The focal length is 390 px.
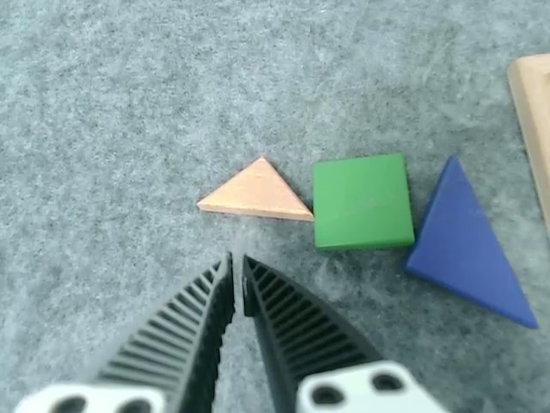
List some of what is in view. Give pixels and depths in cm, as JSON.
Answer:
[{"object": "green square", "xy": [362, 202], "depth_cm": 15.1}, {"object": "tan triangle", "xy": [255, 192], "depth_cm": 16.6}, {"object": "dark blue triangle", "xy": [465, 245], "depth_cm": 14.6}]

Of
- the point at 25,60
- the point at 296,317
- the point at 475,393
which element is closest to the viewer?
the point at 296,317

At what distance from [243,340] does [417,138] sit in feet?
0.370

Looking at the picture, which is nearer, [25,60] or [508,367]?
[508,367]

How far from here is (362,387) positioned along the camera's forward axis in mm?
73

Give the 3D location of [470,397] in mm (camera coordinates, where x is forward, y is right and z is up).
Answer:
(148, 78, -73)

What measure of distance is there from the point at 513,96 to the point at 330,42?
0.083m

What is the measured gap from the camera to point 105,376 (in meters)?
0.080

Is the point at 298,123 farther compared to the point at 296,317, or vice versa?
the point at 298,123

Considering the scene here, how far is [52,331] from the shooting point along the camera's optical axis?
0.568 feet

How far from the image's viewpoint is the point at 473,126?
6.64 inches

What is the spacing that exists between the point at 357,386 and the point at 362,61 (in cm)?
14.9

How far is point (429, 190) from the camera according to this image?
16.5cm

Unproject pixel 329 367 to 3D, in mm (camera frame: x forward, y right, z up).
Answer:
(82, 13, -35)

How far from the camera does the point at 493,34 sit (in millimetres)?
176

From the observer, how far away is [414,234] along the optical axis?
0.508 feet

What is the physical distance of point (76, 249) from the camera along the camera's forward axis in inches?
7.09

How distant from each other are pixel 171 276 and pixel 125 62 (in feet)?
0.367
